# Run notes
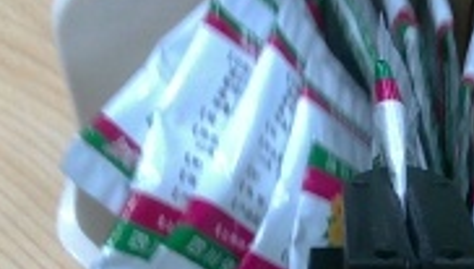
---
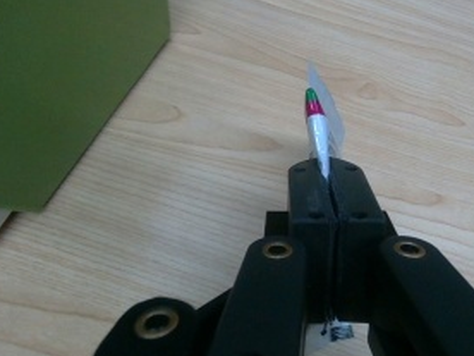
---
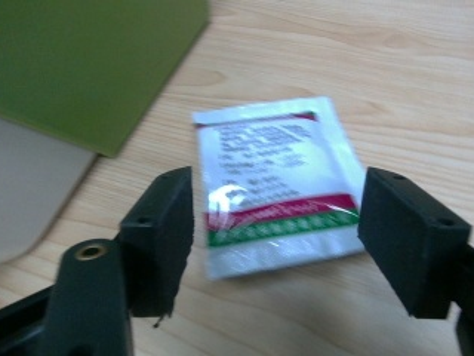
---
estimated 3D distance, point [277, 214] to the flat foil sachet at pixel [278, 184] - 0.013 m.
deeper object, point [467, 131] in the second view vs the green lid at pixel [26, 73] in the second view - Point [467, 131] in the second view.
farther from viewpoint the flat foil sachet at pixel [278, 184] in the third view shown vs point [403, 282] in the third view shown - The flat foil sachet at pixel [278, 184] in the third view shown.
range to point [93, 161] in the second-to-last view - 0.171 m.
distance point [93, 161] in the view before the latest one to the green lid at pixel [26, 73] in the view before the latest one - 0.052 m.
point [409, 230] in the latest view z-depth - 0.072 m.
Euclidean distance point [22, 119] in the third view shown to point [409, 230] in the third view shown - 0.117 m.
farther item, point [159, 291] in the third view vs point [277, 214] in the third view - Point [277, 214] in the third view.
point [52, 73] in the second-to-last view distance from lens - 0.138 m.
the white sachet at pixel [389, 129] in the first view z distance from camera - 0.120 m.
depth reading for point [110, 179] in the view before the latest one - 0.167 m.
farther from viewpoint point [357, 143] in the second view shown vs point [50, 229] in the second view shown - Point [357, 143] in the second view shown.
